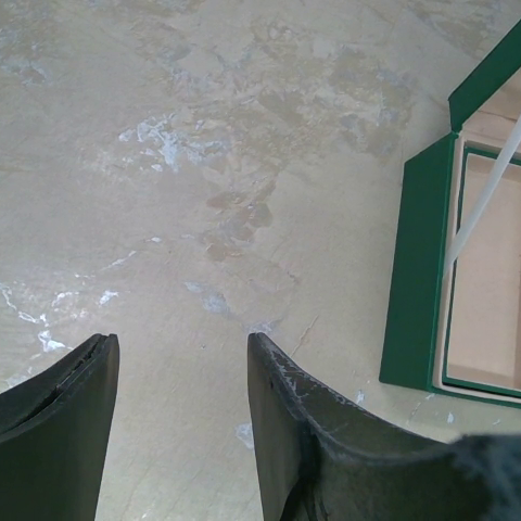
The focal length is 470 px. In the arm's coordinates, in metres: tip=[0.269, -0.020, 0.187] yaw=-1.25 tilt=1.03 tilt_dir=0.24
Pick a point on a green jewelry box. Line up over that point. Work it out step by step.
Green jewelry box: pixel (513, 333)
Spot straight below the gripper: (160, 350)
Gap right in the picture ≈ 0.231 m
Gap up in the picture ≈ 0.011 m
Picture right, in the arm's axes = (cos(yaw), sin(yaw)) = (cos(-1.25), sin(-1.25)) = (0.315, -0.949)
Picture up, in the arm's axes = (-sin(yaw), cos(yaw)) = (0.949, 0.315)
Move = gap right × picture right + gap up × picture up = 0.231 × (0.315, -0.949) + 0.011 × (0.949, 0.315) = (0.083, -0.216) m
Target = tip + move = (0.269, -0.020) + (0.083, -0.216) = (0.352, -0.236) m
Length of the move = √(0.083² + (-0.216)²) = 0.231 m
Lined up before moving (within 0.02 m)? 0.231 ≥ 0.02, so no
